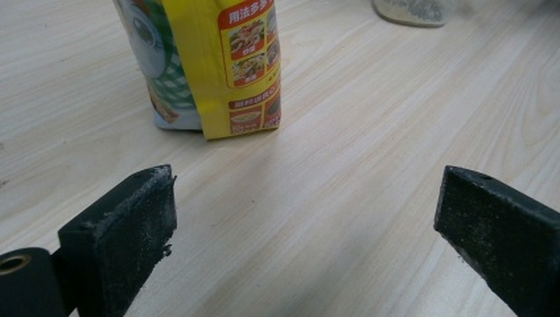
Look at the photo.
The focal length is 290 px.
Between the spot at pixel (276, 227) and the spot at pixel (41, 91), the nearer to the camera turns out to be the spot at pixel (276, 227).
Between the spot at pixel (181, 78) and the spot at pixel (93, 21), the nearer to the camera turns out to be the spot at pixel (181, 78).
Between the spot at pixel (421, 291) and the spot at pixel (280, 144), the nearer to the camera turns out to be the spot at pixel (421, 291).
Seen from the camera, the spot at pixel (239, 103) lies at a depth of one hundred thirty-four millimetres.
